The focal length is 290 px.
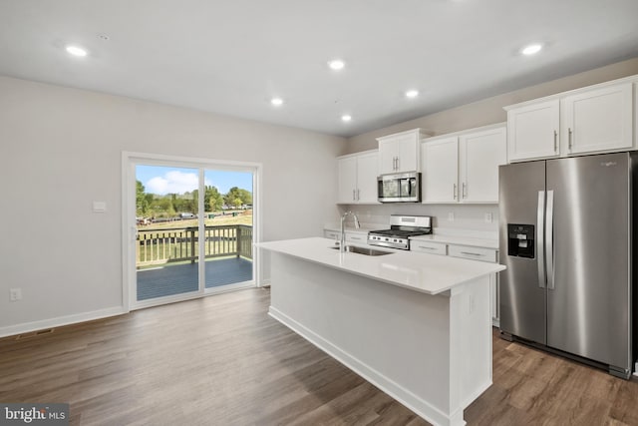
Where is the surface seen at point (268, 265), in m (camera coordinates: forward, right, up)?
(4.94, -0.87, -0.91)

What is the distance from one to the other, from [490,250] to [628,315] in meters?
1.12

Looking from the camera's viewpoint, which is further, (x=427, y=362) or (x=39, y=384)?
(x=39, y=384)

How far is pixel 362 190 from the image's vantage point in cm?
521

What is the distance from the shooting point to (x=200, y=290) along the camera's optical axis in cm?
432

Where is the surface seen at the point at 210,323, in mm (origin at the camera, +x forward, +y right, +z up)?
(3328, -1260, -1289)

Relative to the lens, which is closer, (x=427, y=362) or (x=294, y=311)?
(x=427, y=362)

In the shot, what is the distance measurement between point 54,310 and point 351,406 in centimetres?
351

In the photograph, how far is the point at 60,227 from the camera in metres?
3.29

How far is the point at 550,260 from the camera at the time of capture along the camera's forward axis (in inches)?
102

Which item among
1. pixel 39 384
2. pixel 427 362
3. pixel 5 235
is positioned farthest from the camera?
pixel 5 235

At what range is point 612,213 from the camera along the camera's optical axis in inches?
90.0

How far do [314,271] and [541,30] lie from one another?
109 inches

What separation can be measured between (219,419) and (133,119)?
11.8 feet

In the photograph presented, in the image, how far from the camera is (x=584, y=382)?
2209mm

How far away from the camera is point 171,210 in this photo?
4.12 meters

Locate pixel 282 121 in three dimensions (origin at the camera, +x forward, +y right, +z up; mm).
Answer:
(4738, -603, 1521)

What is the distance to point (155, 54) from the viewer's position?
2.59 metres

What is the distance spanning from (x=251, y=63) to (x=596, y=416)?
3797 mm

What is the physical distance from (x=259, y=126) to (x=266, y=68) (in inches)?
76.6

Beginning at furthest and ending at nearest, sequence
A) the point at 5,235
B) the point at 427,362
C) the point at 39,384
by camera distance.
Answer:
the point at 5,235
the point at 39,384
the point at 427,362

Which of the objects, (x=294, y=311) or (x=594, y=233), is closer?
(x=594, y=233)

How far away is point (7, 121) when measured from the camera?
3020 mm
